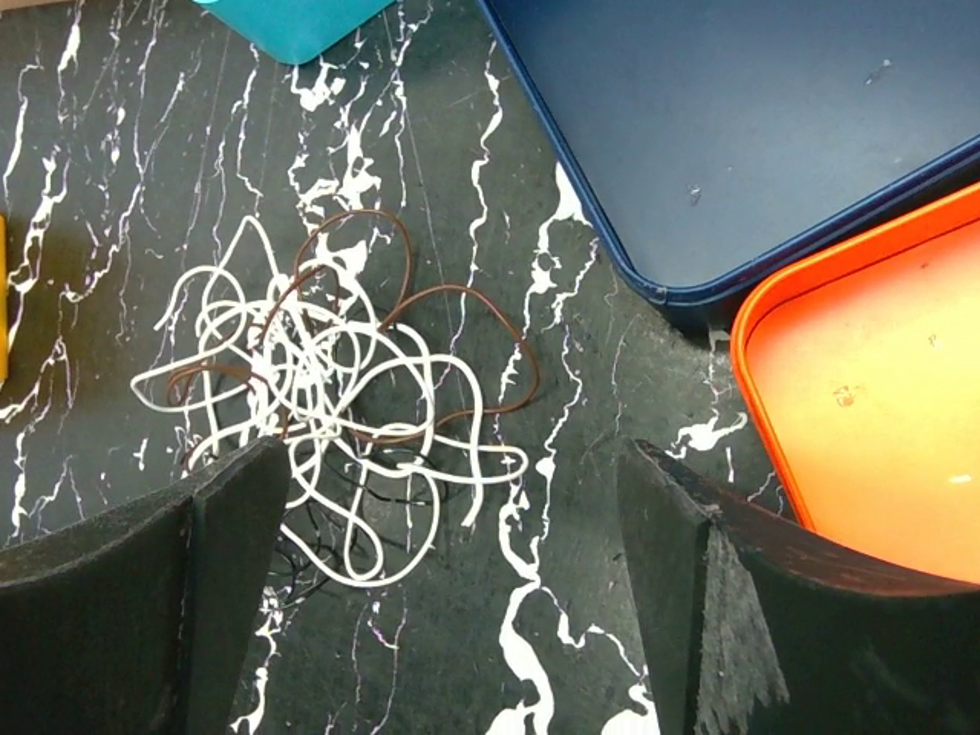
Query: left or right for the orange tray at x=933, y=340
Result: right
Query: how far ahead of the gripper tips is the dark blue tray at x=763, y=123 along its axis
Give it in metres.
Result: approx. 0.120 metres
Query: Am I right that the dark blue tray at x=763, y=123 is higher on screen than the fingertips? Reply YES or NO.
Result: YES
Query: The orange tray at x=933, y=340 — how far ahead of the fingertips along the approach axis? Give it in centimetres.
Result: approx. 4.8 centimetres
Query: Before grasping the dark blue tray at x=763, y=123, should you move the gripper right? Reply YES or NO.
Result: YES
